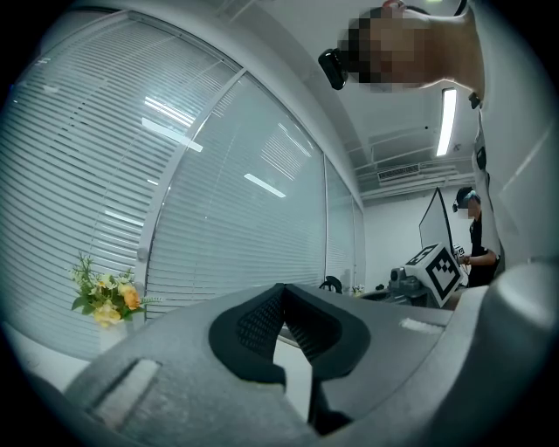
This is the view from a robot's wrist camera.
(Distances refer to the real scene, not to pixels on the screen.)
**distance pixel 320,196 and pixel 273,237**
65.2 centimeters

**distance pixel 332,216 and pixel 173,282**
125.7 centimeters

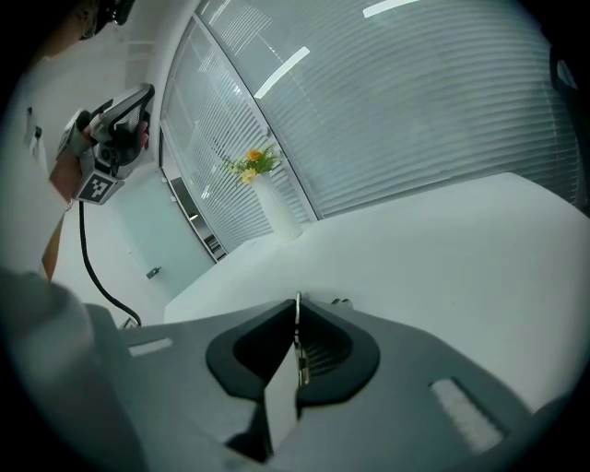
**distance pixel 217,155 and pixel 298,147**
53.1 centimeters

**distance pixel 358,278 and pixel 203,244**
229.6 centimeters

